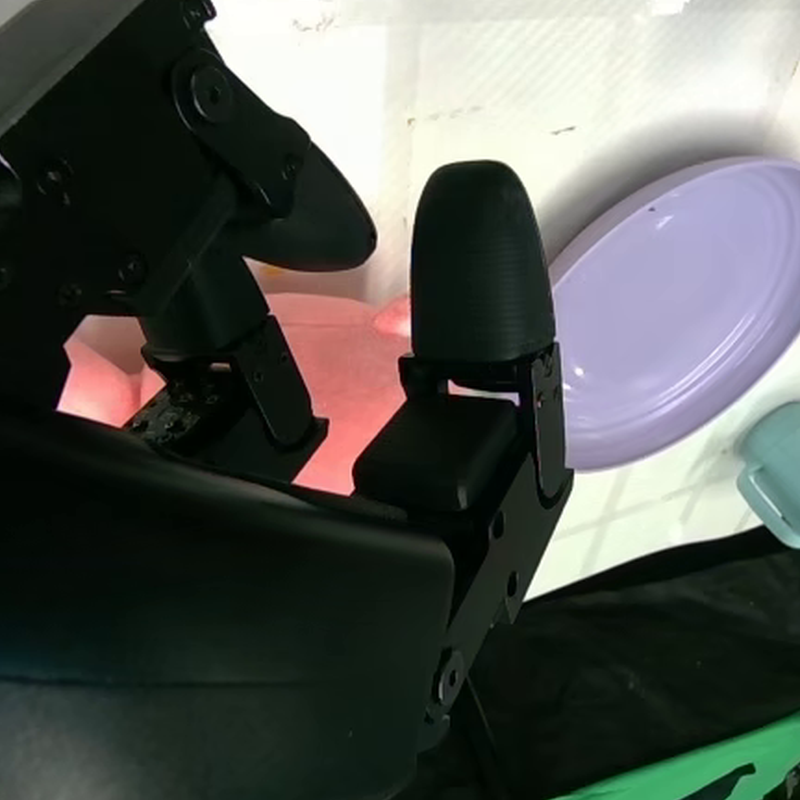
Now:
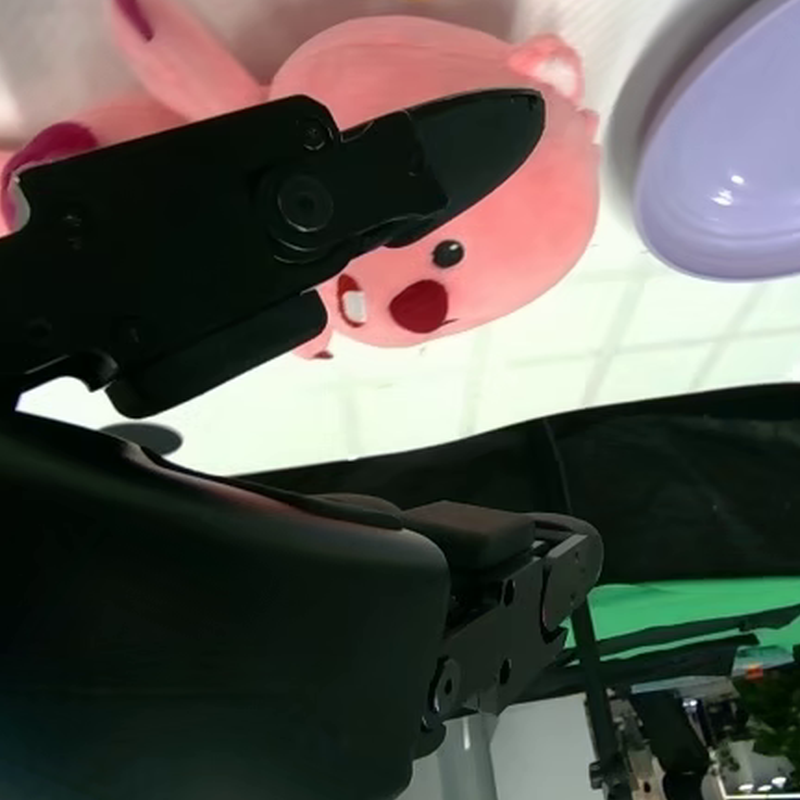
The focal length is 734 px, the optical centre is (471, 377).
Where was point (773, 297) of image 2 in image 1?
[639, 474]
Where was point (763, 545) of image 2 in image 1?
[685, 714]
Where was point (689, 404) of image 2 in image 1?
[579, 585]
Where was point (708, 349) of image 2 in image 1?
[592, 533]
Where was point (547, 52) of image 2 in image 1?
[407, 310]
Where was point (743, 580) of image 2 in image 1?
[676, 758]
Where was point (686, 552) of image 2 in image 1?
[613, 742]
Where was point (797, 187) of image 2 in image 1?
[638, 377]
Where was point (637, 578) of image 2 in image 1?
[572, 785]
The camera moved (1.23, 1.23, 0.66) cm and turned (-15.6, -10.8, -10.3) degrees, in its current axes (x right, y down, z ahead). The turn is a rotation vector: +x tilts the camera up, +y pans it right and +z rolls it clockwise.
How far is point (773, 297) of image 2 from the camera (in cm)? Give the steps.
Match in image 1: (639, 474)
Lens distortion: small
With the camera's turn undone = (639, 474) rotated by (15.6, 10.8, 10.3) degrees = (789, 317)
Disparity in y = 317 − 297 = 20 px
Pixels from centre = 317 − 377 = -60 px
Depth = (focal length × move down − pixels from centre × move ahead) ÷ disparity = (734 × 1.23 − (-60) × 0.66) ÷ 20 = (902.82 − (-39.6)) ÷ 20 = 942.42 ÷ 20 = 47.1 cm
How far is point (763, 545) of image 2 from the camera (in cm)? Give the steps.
Match in image 1: (685, 714)
Lens distortion: small
With the camera's turn undone = (685, 714) rotated by (15.6, 10.8, 10.3) degrees = (771, 551)
Disparity in x = 771 − 763 = 8 px, too small to triangulate
Depth by eye ≈ 91.2 cm
